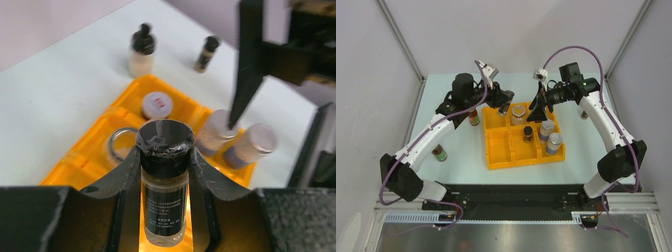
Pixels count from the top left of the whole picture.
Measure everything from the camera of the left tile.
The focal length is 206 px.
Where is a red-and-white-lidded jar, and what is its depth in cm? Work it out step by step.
Position in the image: (156, 105)
Edges: (142, 105), (172, 105)
Size in the image = 172 − 142 = 30 px
Actual size ≈ 6.1 cm
Depth = focal length × actual size ÷ size in the image = 206 × 6.1 ÷ 30 = 41.9 cm
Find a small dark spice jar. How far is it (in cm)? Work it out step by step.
Position in the image: (207, 51)
Edges: (199, 72), (215, 36)
Size in the image = √((215 − 199)² + (72 − 36)²) = 39 px
Actual size ≈ 10.9 cm
Depth = focal length × actual size ÷ size in the image = 206 × 10.9 ÷ 39 = 57.6 cm
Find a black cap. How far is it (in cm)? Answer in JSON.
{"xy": [142, 50], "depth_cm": 47.1}
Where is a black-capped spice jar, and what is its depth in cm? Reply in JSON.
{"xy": [163, 204], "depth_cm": 14.6}
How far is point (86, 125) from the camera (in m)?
0.47
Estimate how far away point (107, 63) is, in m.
0.56
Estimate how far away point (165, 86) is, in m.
0.47
